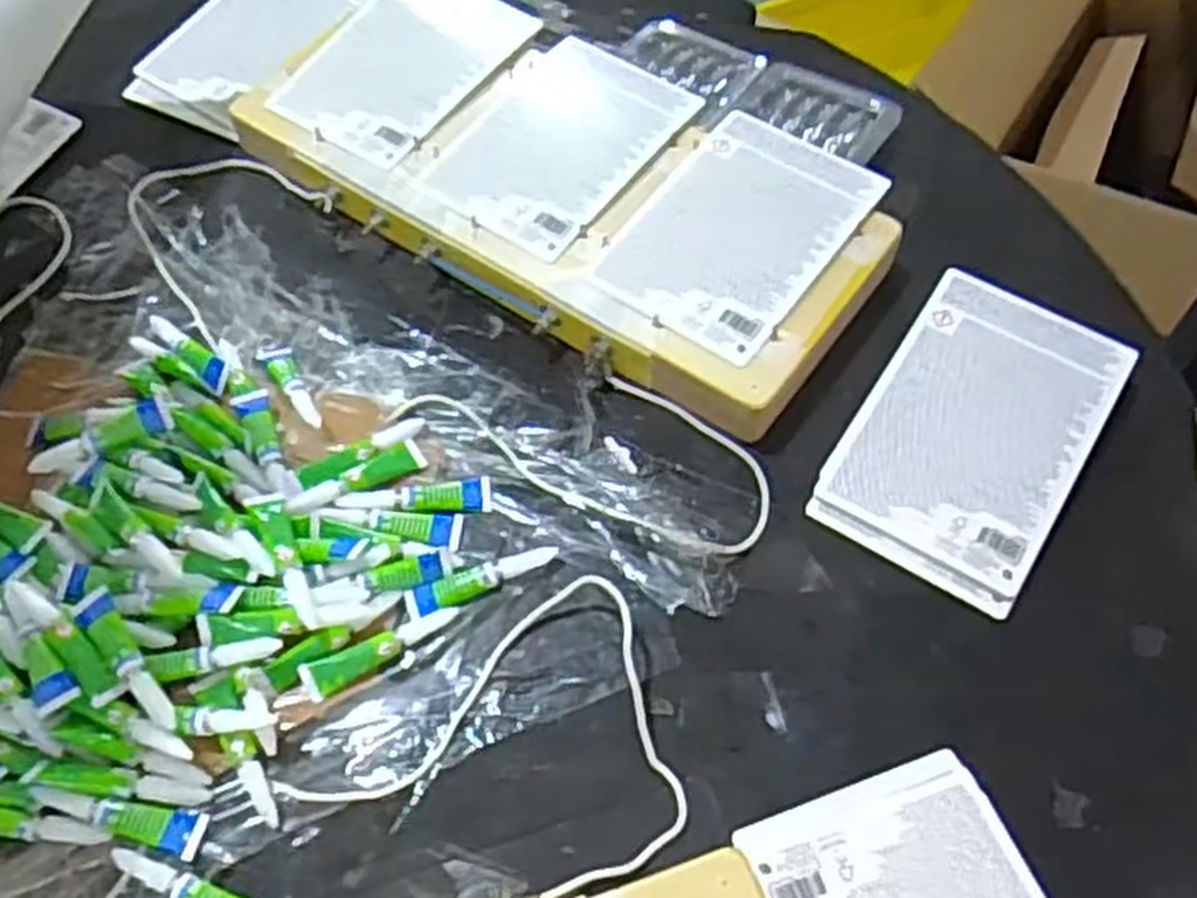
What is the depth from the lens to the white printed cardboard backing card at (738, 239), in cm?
61.3
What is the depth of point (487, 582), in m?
0.53
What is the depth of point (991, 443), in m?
0.56
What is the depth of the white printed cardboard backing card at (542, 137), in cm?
66.0
